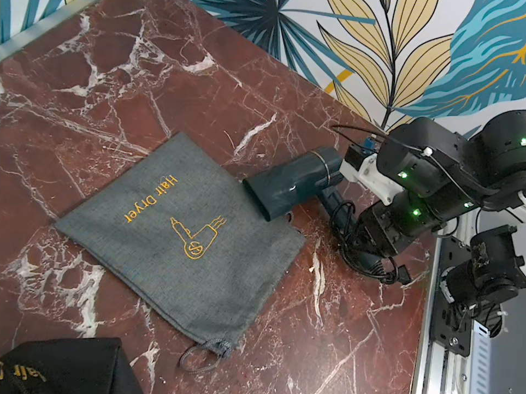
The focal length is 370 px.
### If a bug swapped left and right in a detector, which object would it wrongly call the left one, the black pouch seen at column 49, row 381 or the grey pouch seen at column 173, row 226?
the grey pouch

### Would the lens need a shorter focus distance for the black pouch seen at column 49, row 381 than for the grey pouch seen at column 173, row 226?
yes

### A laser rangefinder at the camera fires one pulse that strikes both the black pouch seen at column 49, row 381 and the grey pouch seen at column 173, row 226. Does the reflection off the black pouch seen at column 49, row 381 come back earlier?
yes

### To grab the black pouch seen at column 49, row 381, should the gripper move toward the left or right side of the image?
left

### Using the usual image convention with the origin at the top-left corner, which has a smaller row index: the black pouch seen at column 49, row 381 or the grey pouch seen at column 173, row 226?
the grey pouch

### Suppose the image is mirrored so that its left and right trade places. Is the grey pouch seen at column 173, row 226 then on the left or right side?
right

